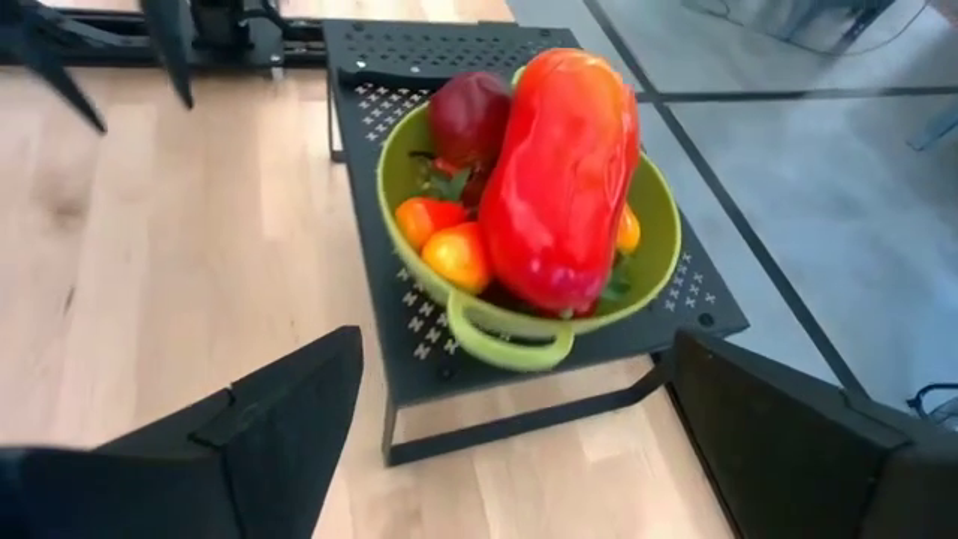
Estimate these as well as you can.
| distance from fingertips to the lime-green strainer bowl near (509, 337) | 90 millimetres |
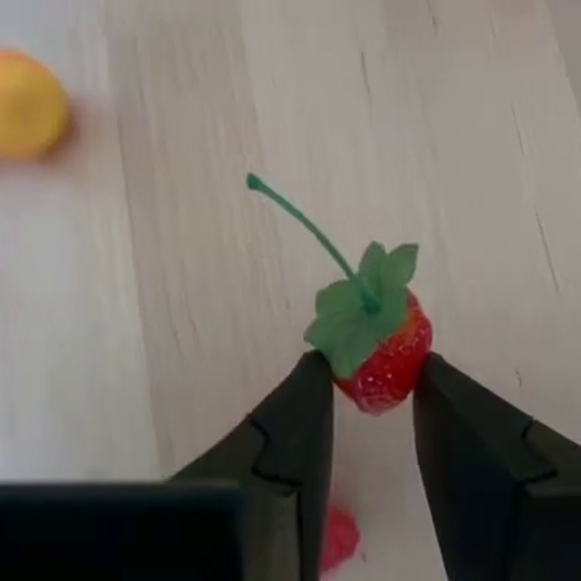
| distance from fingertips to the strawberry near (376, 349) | 13 millimetres |
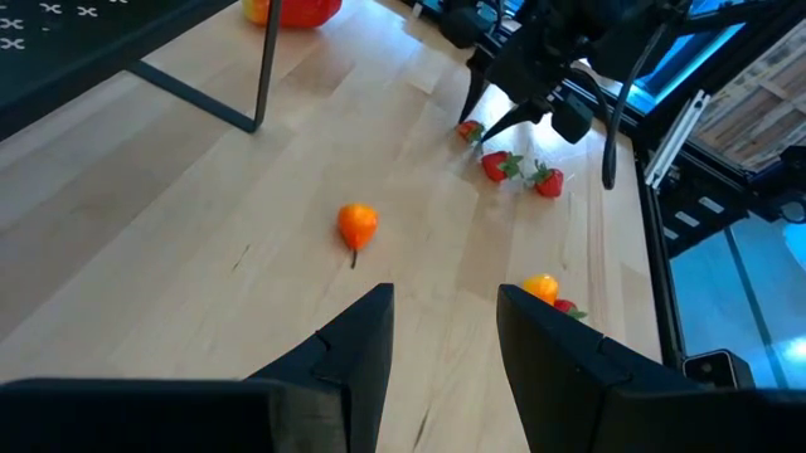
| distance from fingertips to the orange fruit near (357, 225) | 217 millimetres |
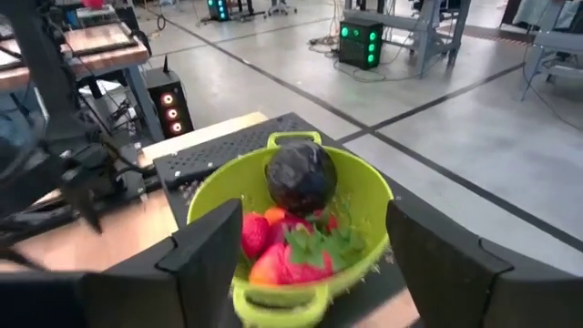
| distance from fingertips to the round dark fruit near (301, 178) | 123 millimetres |
